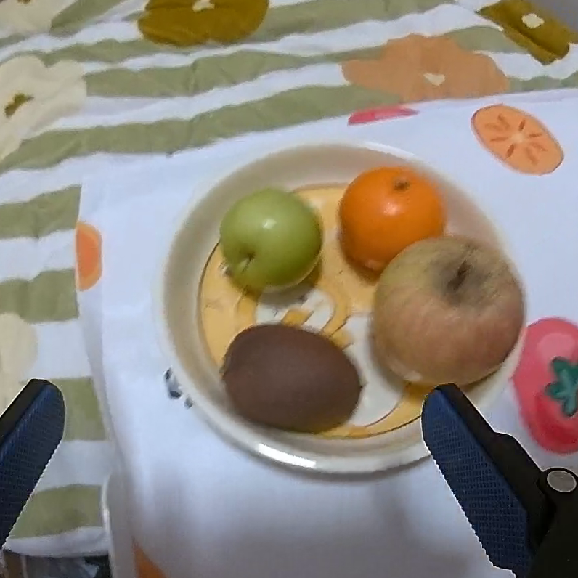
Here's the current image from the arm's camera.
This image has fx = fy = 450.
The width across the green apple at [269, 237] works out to 5.3 cm.
